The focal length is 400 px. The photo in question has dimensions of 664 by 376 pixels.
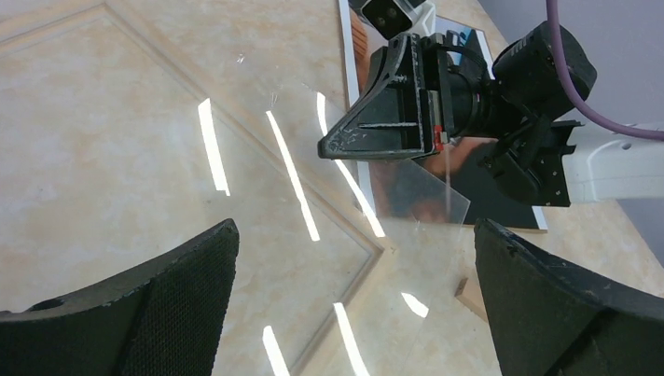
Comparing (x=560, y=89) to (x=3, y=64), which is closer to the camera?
(x=560, y=89)

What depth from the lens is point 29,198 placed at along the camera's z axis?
351 mm

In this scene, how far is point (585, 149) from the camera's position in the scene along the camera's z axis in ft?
1.088

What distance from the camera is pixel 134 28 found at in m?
0.455

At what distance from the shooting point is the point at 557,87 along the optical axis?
306mm

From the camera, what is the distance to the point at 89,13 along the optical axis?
1.452 ft

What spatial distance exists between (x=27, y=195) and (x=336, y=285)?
28.4 cm

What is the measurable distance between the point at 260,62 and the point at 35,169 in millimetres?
264

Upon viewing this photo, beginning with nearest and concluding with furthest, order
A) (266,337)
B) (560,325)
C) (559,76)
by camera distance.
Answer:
(560,325), (559,76), (266,337)

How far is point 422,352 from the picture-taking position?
42.2cm

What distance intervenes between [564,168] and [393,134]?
0.161m

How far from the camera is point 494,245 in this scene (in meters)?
0.123

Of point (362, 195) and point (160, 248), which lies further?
point (362, 195)

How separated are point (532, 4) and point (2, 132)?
33.68 inches

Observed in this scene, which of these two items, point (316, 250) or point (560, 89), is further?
point (316, 250)

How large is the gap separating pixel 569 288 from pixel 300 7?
58.1 cm

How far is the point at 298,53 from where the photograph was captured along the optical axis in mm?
540

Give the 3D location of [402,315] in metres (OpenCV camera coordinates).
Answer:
(0.076, 0.137, 0.431)

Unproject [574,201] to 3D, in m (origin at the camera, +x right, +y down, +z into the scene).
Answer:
(0.218, 0.012, 0.348)

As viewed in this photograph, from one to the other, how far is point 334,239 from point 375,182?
9.3 cm

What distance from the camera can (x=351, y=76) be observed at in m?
0.552

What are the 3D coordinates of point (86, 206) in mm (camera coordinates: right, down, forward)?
(-214, 16, 364)

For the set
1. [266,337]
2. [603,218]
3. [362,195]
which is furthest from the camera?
[603,218]
